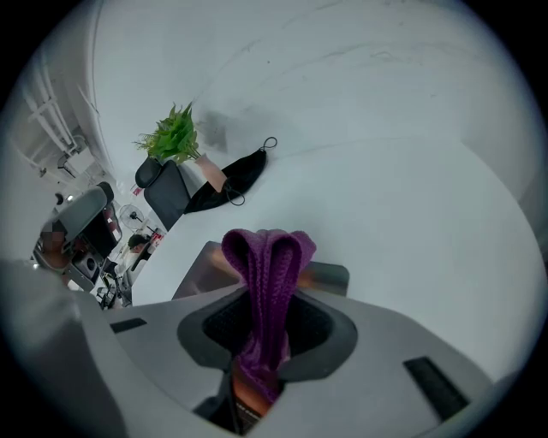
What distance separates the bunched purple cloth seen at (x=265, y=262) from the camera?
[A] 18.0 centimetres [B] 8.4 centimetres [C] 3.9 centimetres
B
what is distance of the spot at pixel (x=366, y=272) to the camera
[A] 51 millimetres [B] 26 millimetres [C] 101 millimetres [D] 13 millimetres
C
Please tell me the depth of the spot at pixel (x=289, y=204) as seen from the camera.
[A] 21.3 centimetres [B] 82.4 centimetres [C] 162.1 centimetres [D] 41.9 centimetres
A
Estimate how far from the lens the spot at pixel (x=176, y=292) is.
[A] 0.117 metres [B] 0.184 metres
B
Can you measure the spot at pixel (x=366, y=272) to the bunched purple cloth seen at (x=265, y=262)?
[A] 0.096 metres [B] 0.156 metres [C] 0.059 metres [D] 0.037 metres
A
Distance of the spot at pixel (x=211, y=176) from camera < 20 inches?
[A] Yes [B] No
A
